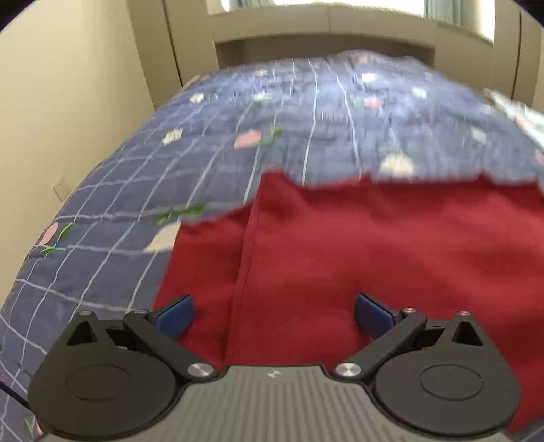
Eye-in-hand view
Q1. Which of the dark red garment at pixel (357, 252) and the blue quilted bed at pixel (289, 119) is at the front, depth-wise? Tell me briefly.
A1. That would be the dark red garment.

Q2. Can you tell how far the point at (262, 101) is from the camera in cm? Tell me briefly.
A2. 50.5 centimetres.

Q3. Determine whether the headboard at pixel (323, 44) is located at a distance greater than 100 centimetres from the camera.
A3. Yes

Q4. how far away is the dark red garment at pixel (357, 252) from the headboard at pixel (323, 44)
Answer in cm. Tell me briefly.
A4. I'd say 188.6 centimetres.

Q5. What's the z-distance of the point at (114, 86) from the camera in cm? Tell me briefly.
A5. About 108.3 centimetres from the camera.

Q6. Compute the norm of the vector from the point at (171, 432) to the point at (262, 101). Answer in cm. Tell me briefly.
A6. About 57.8 centimetres.

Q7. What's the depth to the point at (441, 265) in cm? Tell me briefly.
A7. About 17.4 centimetres.

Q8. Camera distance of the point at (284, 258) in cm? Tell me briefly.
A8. Close to 18.7 centimetres.

